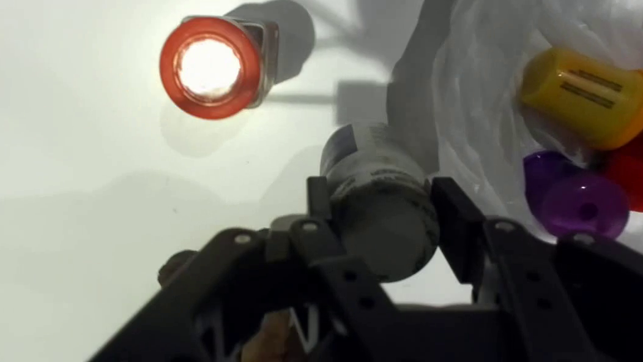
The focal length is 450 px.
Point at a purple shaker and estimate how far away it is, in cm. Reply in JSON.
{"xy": [576, 200], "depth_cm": 25.2}
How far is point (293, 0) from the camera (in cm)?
28.5
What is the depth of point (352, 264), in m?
0.101
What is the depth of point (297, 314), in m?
0.122
